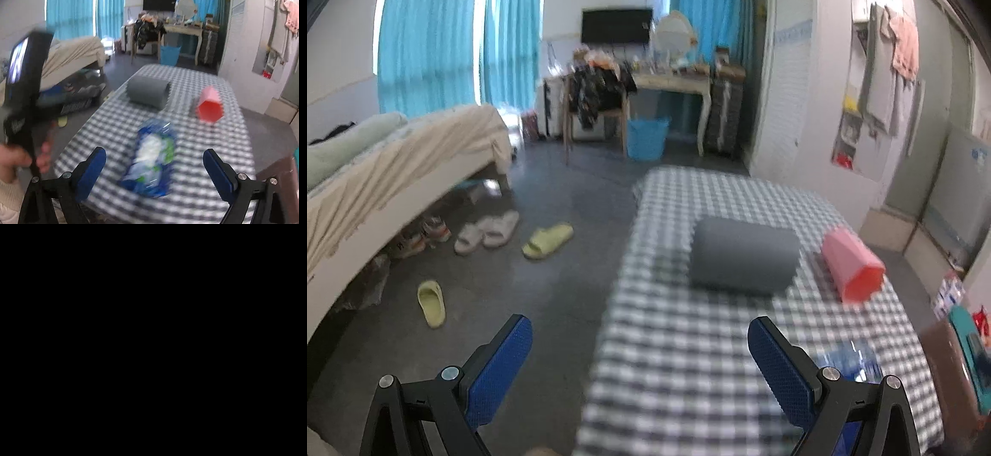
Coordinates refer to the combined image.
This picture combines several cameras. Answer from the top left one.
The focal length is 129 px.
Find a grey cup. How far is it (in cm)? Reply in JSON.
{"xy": [148, 92], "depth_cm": 29.6}
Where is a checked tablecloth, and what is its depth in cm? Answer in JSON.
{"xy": [197, 191], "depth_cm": 16.9}
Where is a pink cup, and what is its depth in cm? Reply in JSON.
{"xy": [210, 106], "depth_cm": 27.0}
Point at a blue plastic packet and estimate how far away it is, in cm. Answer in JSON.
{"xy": [153, 156], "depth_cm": 15.2}
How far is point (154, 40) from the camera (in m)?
1.710
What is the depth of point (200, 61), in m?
2.160
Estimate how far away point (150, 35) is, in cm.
158.4
